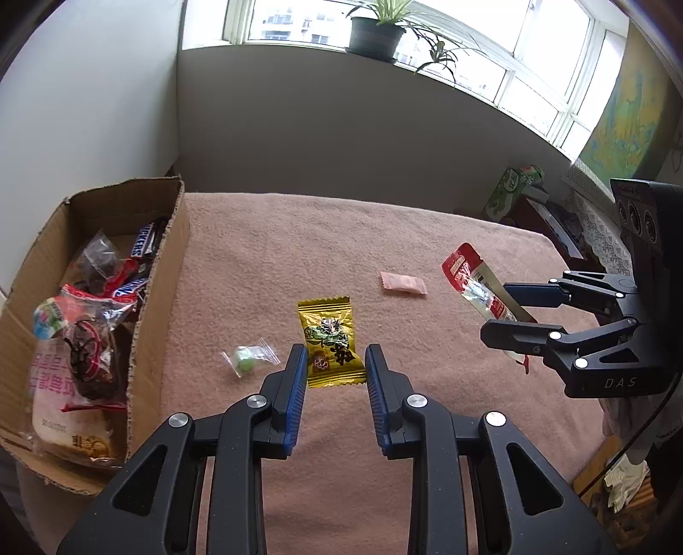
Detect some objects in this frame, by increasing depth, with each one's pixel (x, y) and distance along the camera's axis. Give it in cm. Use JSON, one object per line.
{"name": "yellow snack packet", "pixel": [327, 324], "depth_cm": 12.7}
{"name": "Snickers bar", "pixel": [133, 287], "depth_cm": 14.2}
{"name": "clear red snack package", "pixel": [461, 268], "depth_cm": 15.7}
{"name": "Snickers bar", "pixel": [147, 243], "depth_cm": 18.9}
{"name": "pink candy packet", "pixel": [390, 281], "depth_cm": 25.3}

